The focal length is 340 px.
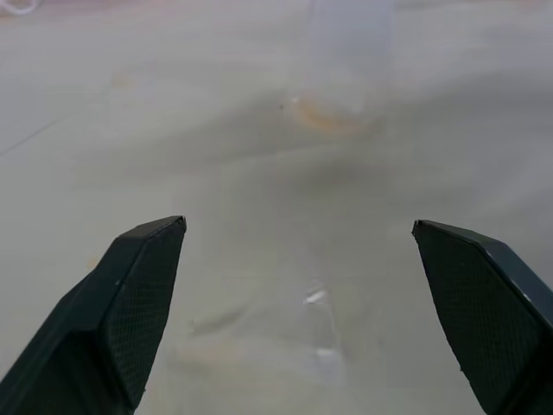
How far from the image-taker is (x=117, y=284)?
0.061 metres

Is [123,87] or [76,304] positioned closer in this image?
[76,304]

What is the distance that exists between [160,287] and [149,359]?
0.051 feet

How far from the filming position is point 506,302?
6.3cm

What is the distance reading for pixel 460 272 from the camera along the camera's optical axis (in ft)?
0.254

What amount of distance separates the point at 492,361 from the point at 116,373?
7.1cm

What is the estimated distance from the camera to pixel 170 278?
0.290ft

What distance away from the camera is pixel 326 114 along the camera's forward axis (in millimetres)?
272

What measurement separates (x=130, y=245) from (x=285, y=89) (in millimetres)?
254

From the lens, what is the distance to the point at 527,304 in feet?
0.193

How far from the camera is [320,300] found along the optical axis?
0.534 ft

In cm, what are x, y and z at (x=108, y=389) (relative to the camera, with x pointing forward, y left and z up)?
(6.2, 3.1, -3.3)

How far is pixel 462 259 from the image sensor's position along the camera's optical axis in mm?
77

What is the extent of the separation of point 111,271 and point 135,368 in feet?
0.065

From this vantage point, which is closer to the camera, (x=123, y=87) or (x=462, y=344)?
(x=462, y=344)

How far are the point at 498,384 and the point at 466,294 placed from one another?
1.8cm

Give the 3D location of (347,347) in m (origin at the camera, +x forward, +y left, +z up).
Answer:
(0.143, -0.030, -0.058)

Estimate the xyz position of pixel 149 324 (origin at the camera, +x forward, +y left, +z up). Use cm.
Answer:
(7.3, 2.7, -2.5)

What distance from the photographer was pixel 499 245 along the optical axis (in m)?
0.073
